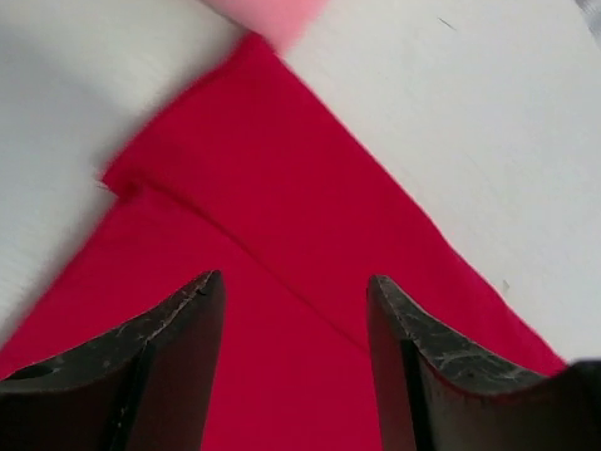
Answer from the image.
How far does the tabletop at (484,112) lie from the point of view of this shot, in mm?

about 308 mm

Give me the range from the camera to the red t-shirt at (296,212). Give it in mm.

about 271 mm

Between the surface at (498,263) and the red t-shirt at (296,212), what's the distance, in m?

about 0.17 m

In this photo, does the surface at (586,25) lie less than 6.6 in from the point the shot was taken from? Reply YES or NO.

NO

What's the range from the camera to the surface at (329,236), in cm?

about 28 cm

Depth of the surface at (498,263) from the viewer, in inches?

about 14 in

